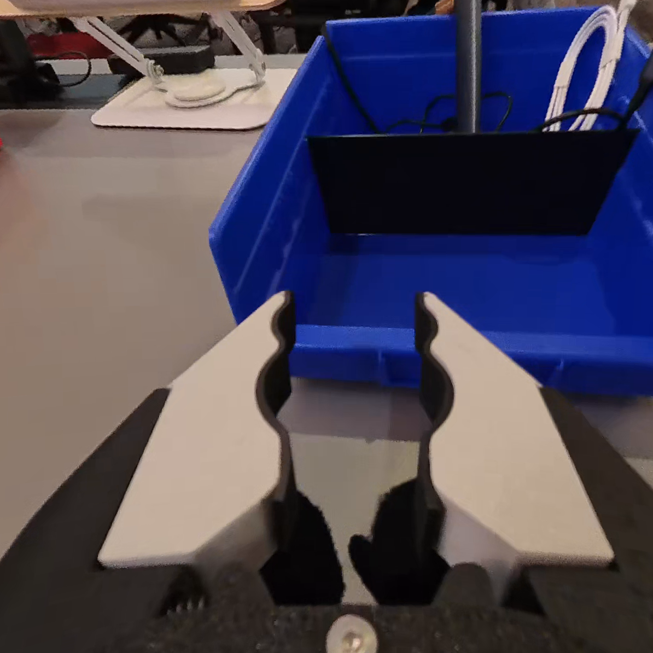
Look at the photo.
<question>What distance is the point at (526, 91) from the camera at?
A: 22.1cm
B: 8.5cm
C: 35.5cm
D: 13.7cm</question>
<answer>C</answer>
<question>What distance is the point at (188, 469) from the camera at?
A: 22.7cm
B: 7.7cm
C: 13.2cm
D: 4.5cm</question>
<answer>B</answer>
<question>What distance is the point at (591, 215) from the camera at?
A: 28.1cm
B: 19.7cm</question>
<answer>A</answer>
